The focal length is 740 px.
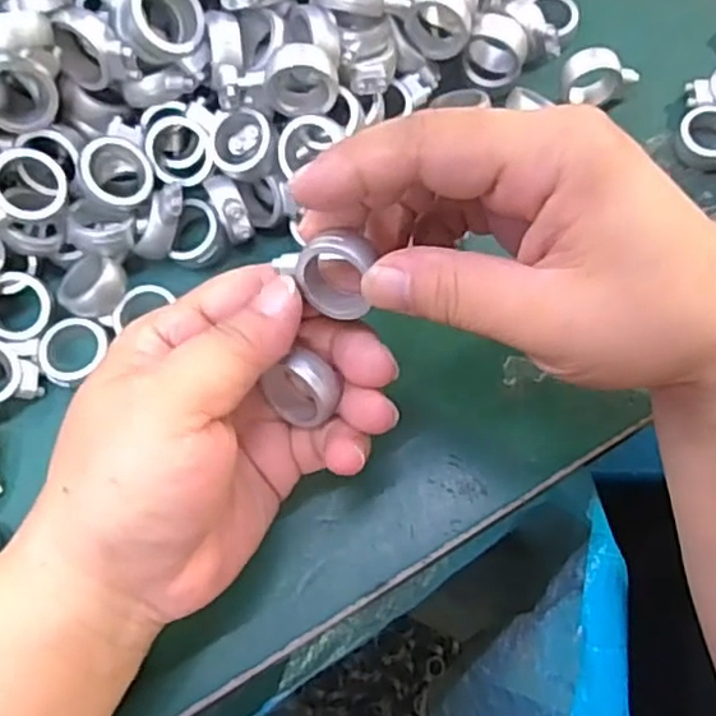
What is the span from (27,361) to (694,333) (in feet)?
0.78

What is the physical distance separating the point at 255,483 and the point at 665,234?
14.3cm

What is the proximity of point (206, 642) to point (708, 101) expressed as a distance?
292mm

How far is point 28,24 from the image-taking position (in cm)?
26.5

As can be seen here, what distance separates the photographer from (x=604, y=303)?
0.18 metres

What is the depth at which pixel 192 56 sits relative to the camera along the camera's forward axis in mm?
278

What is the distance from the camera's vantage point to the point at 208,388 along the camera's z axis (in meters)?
0.20

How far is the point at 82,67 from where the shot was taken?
0.29 metres

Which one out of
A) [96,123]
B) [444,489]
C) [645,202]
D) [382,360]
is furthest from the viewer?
[96,123]

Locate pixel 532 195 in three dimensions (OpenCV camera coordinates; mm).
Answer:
(44, -41, 186)

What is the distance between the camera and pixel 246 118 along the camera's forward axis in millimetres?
290

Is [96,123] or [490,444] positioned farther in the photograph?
[96,123]

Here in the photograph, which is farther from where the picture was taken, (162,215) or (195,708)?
(162,215)

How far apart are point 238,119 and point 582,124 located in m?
0.15

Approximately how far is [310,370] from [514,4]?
0.633ft

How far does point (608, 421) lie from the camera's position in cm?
26.9

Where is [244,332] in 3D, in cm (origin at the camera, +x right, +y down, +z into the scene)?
(-3.2, -0.7, 21.2)

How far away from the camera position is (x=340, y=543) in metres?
0.27

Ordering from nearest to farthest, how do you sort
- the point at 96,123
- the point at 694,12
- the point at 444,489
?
the point at 444,489 → the point at 96,123 → the point at 694,12

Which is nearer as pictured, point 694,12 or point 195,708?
point 195,708

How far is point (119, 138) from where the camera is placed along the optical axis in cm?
29.0

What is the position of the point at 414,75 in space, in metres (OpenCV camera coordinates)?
(0.024, -0.116, 0.313)
